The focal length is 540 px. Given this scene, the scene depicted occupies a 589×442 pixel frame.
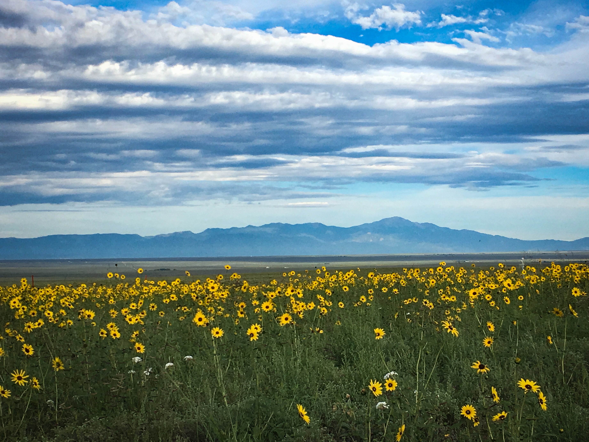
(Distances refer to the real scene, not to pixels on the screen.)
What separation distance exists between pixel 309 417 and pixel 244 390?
1.40 metres

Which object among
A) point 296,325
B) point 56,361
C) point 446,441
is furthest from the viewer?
point 296,325

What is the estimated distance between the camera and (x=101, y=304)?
539 inches

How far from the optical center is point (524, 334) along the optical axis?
378 inches

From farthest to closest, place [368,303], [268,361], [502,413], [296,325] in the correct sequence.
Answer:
1. [368,303]
2. [296,325]
3. [268,361]
4. [502,413]

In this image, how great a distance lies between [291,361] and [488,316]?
531cm

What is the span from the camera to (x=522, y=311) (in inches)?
452

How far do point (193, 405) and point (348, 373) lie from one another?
95.6 inches

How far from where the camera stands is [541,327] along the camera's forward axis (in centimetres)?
990

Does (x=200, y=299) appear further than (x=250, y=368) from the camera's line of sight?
Yes

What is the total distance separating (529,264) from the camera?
25281 millimetres

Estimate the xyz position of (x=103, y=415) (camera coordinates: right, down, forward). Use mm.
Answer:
(-2225, 2260, 6258)

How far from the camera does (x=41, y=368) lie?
24.8 feet

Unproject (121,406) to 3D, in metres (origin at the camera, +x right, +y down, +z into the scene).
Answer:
(-1.90, 2.04, 5.91)

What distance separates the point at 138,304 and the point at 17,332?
216 centimetres

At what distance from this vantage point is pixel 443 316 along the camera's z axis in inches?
350

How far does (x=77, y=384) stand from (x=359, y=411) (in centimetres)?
371

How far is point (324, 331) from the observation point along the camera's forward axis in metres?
9.59

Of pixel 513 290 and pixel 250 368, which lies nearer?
pixel 250 368

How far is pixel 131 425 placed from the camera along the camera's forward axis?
221 inches

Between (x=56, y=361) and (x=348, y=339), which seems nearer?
(x=56, y=361)

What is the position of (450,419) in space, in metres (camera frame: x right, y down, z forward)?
(1.77, 2.25, 6.08)

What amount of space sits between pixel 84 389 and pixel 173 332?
112 inches
